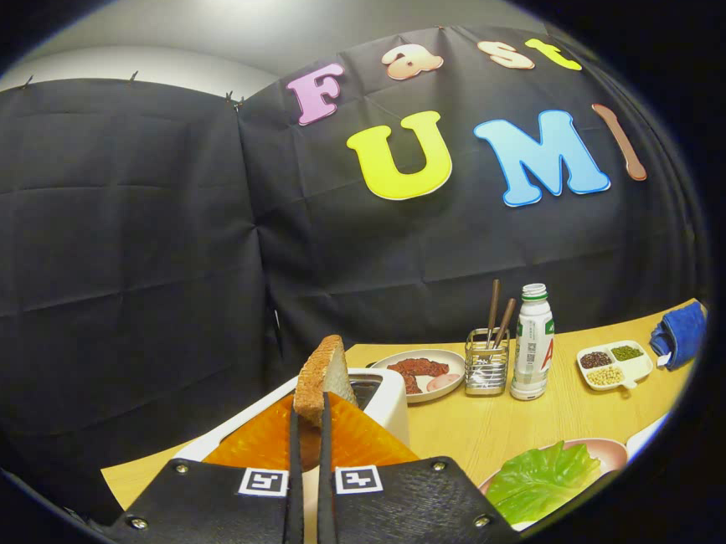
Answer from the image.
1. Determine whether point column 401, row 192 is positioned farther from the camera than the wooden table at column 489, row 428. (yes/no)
Yes.
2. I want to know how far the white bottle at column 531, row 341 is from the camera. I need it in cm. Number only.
33.8
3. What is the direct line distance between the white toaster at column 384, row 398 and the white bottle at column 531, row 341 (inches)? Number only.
10.9
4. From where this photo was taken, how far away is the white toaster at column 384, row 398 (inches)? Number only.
7.5
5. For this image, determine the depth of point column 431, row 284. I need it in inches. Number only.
31.2
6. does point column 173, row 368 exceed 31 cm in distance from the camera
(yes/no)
Yes.
